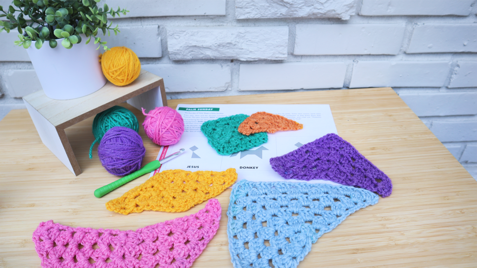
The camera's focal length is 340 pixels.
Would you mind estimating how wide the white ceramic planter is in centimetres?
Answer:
9.9 centimeters.
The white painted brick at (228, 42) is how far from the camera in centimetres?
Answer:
57.3 centimeters.
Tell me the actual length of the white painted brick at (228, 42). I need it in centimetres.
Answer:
20.3 centimeters.
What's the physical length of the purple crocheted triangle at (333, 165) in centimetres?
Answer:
16.3 centimeters.
